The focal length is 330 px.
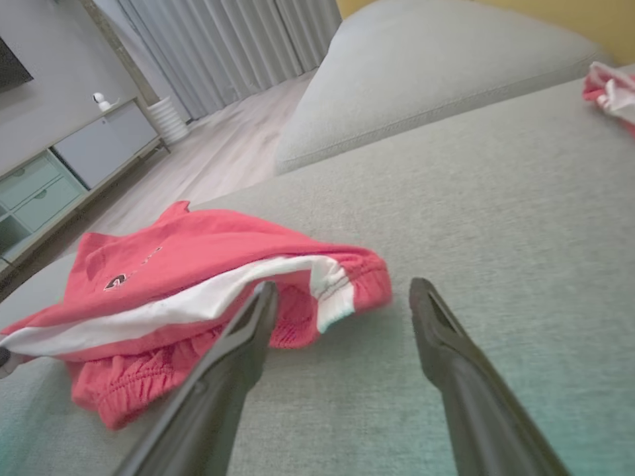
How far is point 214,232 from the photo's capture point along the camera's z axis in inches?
10.41

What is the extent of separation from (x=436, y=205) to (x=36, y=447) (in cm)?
29.8

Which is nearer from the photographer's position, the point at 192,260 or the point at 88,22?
the point at 192,260

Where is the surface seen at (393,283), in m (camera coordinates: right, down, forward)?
(0.041, 0.025, 0.173)

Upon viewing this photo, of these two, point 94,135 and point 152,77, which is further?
point 152,77

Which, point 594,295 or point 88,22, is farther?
point 88,22

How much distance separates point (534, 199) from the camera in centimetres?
18.0

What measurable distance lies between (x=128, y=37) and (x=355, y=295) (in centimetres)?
431.1

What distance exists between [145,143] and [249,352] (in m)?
3.102

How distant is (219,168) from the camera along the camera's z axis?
1.969m

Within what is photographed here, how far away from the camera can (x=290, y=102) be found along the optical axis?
2.600 metres

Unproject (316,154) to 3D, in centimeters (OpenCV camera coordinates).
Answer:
(-0.1, -13.5, 54.5)

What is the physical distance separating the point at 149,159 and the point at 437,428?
352.0cm

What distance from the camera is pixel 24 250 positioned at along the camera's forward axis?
1.772m

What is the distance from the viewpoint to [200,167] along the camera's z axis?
218.6 cm

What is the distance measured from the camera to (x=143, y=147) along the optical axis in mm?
2721

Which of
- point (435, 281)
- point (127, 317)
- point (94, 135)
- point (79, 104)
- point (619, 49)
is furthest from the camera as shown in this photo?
point (79, 104)

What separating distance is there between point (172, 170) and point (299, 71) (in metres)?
1.843

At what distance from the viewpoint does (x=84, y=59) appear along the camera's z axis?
285.3cm

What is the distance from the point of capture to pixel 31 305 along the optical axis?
1.301 feet

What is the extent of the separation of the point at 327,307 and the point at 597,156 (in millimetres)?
191

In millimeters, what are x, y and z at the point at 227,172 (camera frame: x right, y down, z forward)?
(-491, -356, 1851)

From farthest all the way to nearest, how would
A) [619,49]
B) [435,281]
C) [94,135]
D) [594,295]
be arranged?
1. [94,135]
2. [619,49]
3. [435,281]
4. [594,295]
